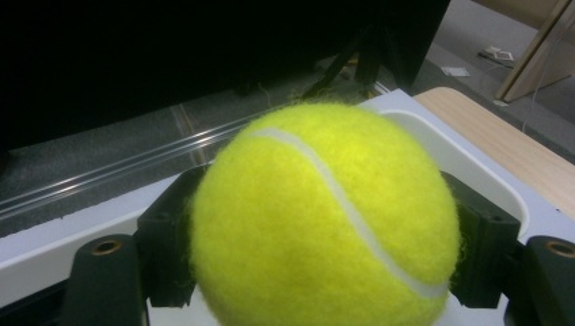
Prompt: How far are the tennis ball at (323, 218) and the white tray at (468, 163) from each other in centimeters? Leave out the unit.
Response: 14.5

Prompt: Estimate how far from the lens the white tray at (468, 163) is. Give it in centimeters. Leave out the unit.
Response: 16.4

Prompt: What's the camera-distance offset of the spot at pixel (516, 60) beyond the tennis ball at (323, 218) in centimeters? Leave out the unit.
Response: 161.5

Prompt: Does the camera see the spot at pixel (372, 21) at a greater distance than the spot at pixel (461, 277)?
Response: yes

Prompt: Estimate the distance from the camera to the spot at pixel (422, 114). Give it in centimeters. Leave out the unit.
Response: 34.1

Prompt: Depth reading at the spot at pixel (176, 55) in centimeters? Leave out the unit.
Response: 104.4

Prompt: I need to know: is the spot at pixel (491, 21) over 400 centimeters from the camera?
Response: no

